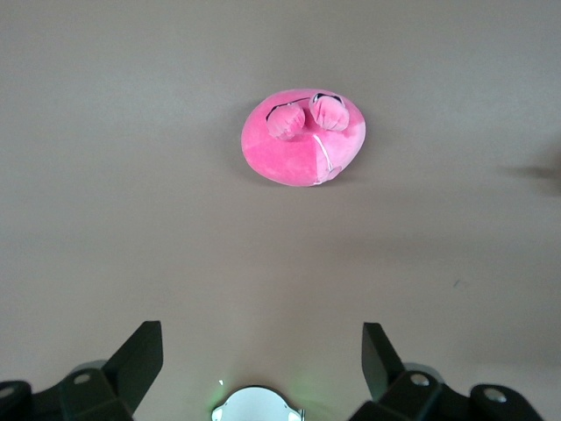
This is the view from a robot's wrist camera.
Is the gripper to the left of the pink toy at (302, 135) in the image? Yep.
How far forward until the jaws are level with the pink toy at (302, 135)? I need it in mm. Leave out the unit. 312
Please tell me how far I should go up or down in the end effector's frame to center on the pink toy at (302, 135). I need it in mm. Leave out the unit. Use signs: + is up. 143
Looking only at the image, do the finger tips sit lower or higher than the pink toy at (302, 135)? Lower.
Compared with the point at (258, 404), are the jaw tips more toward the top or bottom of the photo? Top.
